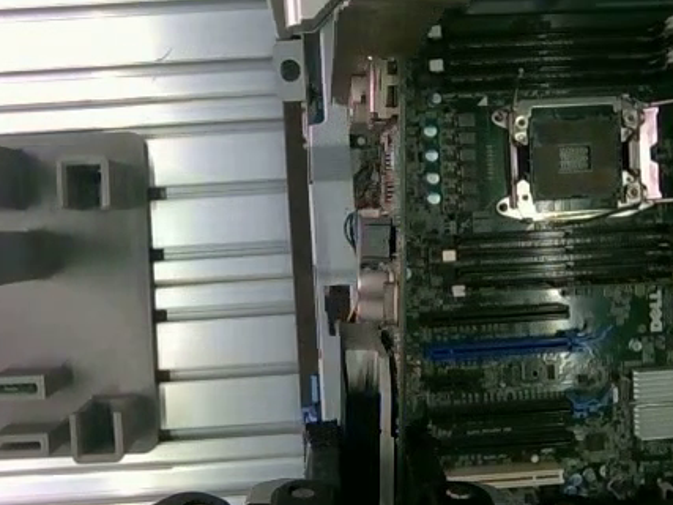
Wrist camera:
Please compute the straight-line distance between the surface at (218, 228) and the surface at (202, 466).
roughly 15.9 cm

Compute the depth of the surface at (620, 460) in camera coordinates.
roughly 39.4 cm

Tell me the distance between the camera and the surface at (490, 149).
roughly 38.6 cm

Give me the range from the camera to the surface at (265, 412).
roughly 41.1 cm

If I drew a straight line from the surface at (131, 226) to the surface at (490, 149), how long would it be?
roughly 23.4 cm

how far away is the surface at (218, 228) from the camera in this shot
roughly 40.6 cm

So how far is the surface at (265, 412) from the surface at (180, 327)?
roughly 7.9 cm

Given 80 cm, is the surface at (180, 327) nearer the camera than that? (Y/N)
Y

